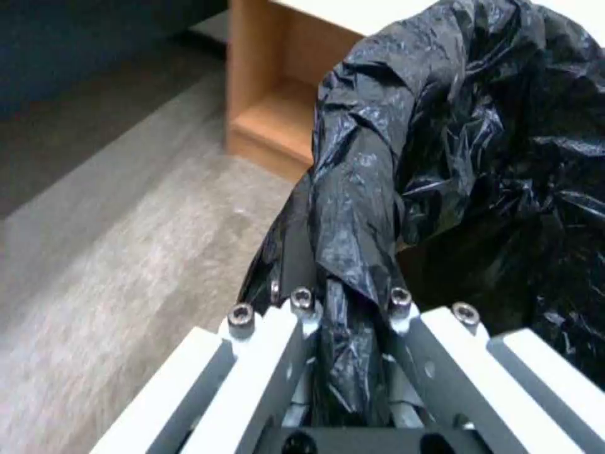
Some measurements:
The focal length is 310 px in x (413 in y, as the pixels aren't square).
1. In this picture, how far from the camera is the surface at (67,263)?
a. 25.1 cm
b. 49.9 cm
b
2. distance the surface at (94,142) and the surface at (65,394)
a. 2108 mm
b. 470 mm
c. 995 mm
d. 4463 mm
b
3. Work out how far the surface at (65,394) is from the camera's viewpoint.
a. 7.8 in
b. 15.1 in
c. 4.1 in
b
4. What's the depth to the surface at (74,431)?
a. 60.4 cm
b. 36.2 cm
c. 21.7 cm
b
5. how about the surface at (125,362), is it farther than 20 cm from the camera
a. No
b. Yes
b
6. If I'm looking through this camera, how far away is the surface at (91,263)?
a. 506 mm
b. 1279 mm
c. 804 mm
a
